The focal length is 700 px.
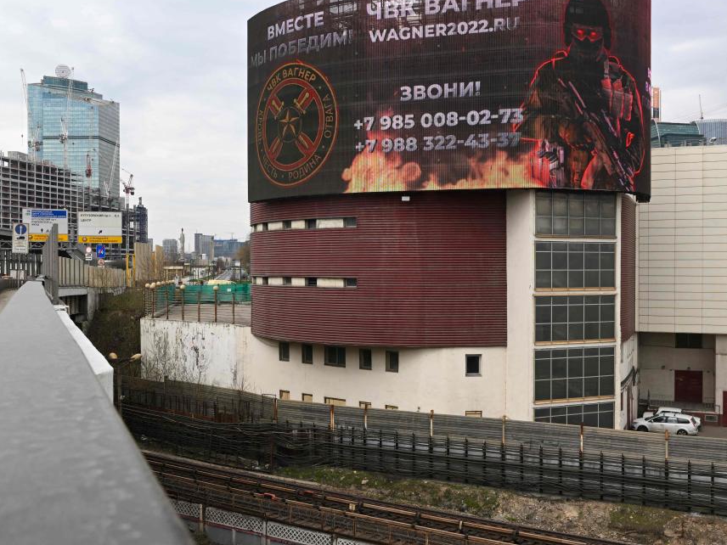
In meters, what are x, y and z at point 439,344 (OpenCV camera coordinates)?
(3.67, 3.47, 33.63)

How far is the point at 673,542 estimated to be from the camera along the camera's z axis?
24.6 m

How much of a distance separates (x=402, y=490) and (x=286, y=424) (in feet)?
23.2

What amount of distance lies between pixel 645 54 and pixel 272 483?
27.4m

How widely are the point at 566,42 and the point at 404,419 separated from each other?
1898 centimetres

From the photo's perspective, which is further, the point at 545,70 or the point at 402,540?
the point at 545,70

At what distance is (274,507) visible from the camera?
26.8 metres

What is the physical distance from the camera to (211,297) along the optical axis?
54.2 m

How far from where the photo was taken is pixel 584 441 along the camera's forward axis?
28.6 m

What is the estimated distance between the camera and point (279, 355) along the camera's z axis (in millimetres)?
39731

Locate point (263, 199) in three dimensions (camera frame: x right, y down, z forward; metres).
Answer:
(-5.57, -4.06, 39.05)

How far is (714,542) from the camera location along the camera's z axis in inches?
971

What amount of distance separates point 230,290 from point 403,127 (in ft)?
82.4

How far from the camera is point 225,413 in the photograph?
37379 millimetres

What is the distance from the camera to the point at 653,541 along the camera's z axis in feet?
81.3

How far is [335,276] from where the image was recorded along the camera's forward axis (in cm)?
3560

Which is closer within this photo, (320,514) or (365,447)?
(320,514)

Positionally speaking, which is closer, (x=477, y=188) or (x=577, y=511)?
(x=577, y=511)

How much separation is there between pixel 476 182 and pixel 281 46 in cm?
1367

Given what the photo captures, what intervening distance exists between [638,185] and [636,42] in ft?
23.2

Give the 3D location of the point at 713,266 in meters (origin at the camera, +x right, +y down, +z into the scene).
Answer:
(22.77, -0.41, 44.88)
